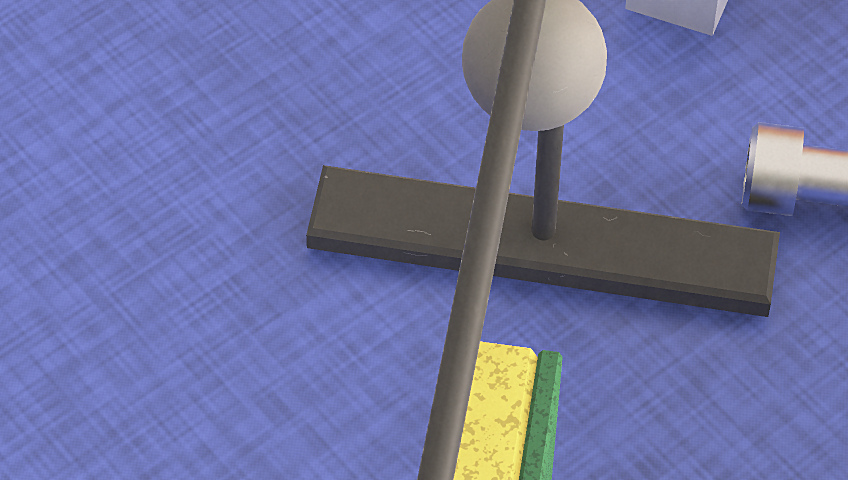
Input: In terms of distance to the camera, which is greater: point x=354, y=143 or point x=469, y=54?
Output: point x=354, y=143
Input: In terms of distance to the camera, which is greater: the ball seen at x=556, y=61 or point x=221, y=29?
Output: point x=221, y=29
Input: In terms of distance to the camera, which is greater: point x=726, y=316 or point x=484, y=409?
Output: point x=726, y=316
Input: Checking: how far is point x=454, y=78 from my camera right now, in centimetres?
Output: 102.4 cm
